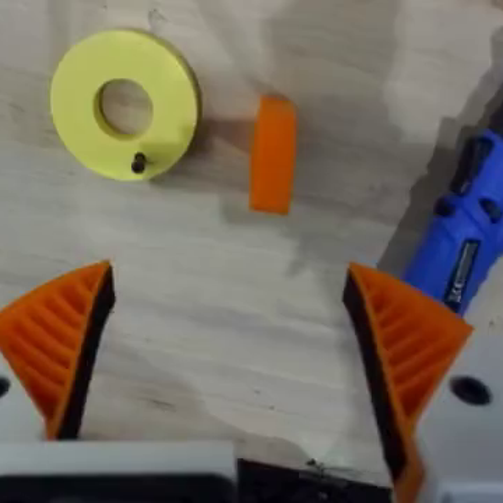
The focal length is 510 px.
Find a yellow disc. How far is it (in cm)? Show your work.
Position in the image: (127, 55)
Edge pixels: (125, 30), (125, 179)
Apparent size = 179 - 30 = 149 px
Physical size ~ 8.8 cm
Distance from the camera = focal length * physical size / apparent size = 510 * 8.8 / 149 = 30.1 cm
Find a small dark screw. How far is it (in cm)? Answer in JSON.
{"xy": [140, 161], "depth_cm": 31.4}
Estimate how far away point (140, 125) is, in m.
0.325
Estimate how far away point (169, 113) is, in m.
0.307
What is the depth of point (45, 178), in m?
0.347
